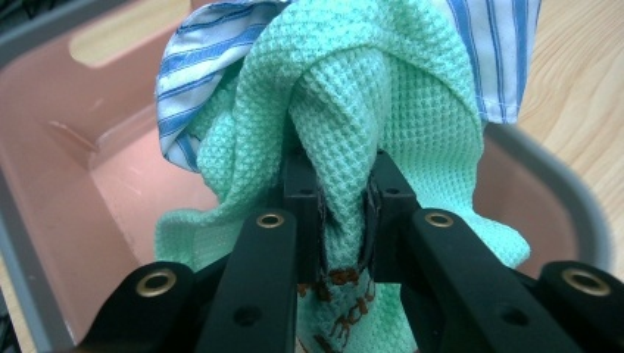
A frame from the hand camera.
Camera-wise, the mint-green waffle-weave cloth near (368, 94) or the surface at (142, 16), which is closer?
the mint-green waffle-weave cloth near (368, 94)
